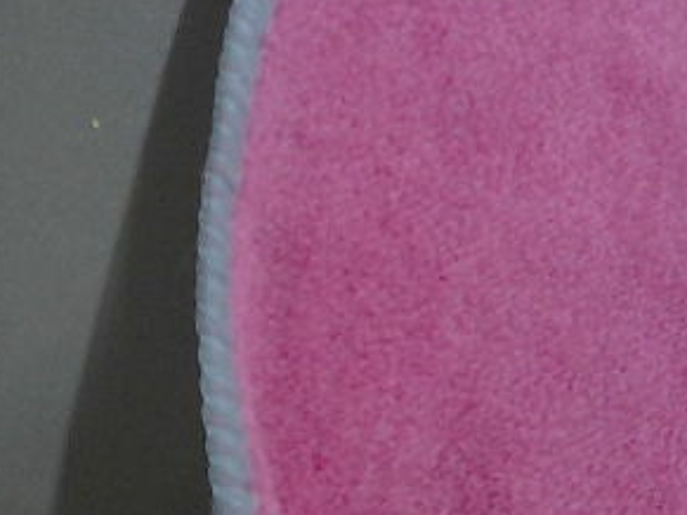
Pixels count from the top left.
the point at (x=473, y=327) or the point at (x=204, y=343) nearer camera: the point at (x=204, y=343)
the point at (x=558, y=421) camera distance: 196 millimetres
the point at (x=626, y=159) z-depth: 211 millimetres
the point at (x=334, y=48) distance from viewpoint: 187 millimetres
